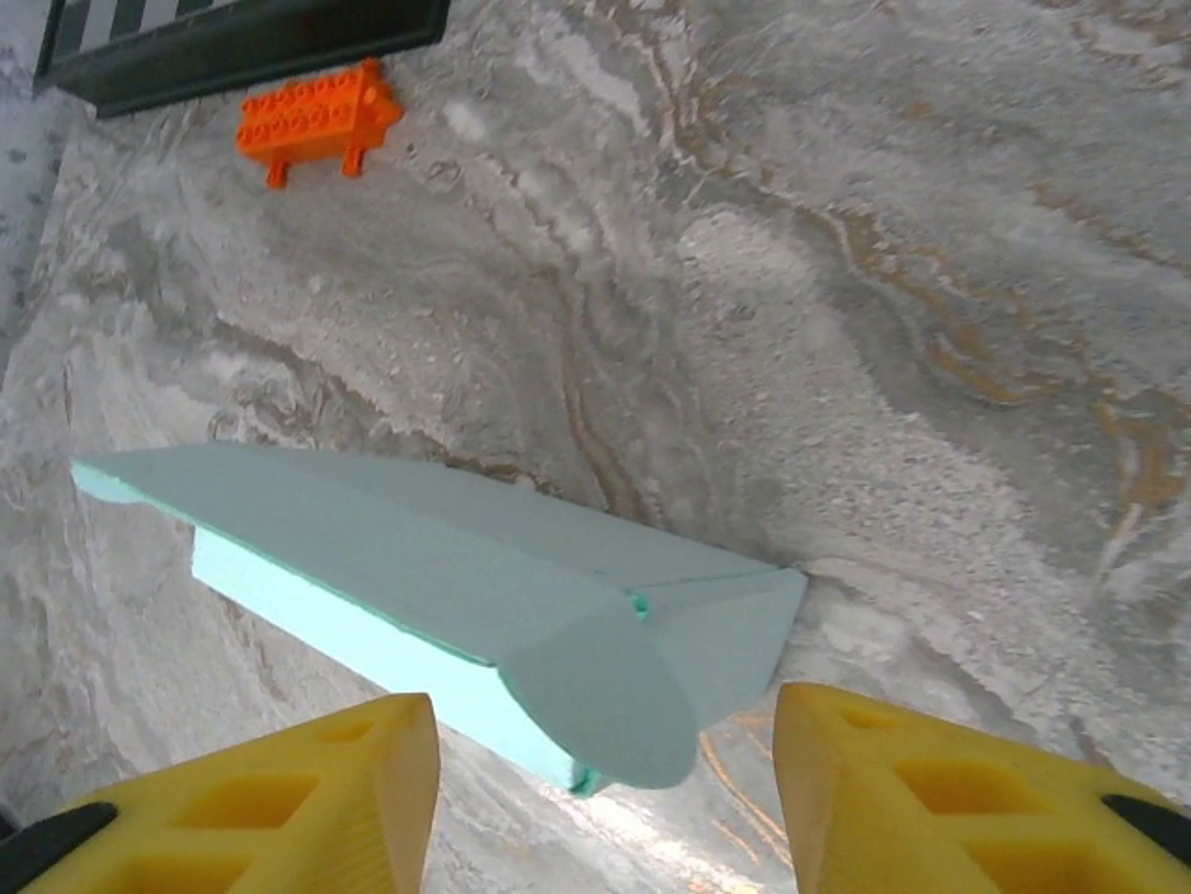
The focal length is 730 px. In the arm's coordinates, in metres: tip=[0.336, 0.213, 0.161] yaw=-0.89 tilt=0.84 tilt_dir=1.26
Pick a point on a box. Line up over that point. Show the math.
Box: at (466, 596)
Where the gripper would land: (859, 659)
Gap right in the picture ≈ -0.039 m
Gap up in the picture ≈ 0.017 m
Picture right, in the arm's axes = (cos(yaw), sin(yaw)) = (cos(-0.89), sin(-0.89)) = (0.629, -0.777)
Picture up, in the arm's axes = (-sin(yaw), cos(yaw)) = (0.777, 0.629)
Move = gap right * picture right + gap up * picture up = -0.039 * (0.629, -0.777) + 0.017 * (0.777, 0.629) = (-0.011, 0.041) m
Goal = tip + move = (0.336, 0.213) + (-0.011, 0.041) = (0.325, 0.254) m
Distance to move = sqrt((-0.011)^2 + 0.041^2) = 0.042 m
Already lined up (within 0.02 m)? 0.042 >= 0.02, so no
